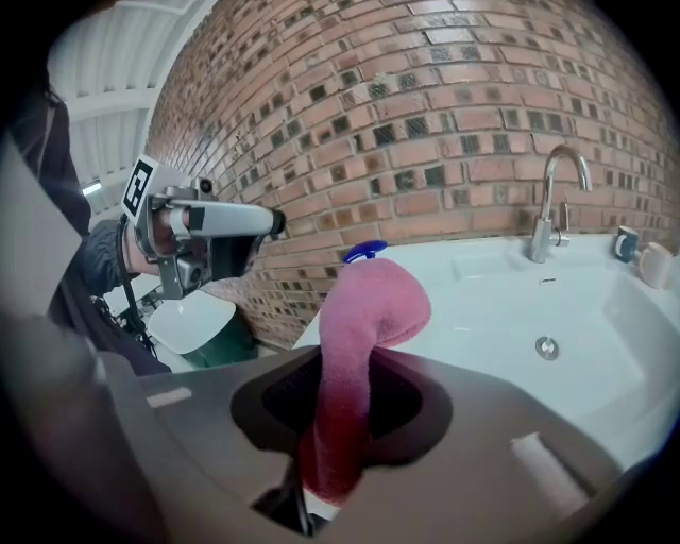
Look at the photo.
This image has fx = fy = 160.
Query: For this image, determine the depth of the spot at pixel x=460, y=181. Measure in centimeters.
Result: 30.2 centimeters from the camera.
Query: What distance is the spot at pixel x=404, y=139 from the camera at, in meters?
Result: Somewhere near 0.305 meters.
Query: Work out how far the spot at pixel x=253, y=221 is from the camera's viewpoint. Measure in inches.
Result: Approximately 4.6 inches.
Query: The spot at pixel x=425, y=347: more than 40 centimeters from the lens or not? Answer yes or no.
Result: No.
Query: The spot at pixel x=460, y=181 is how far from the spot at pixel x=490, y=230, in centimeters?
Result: Somewhere around 14.8 centimeters.
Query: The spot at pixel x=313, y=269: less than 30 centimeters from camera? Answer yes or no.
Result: No.
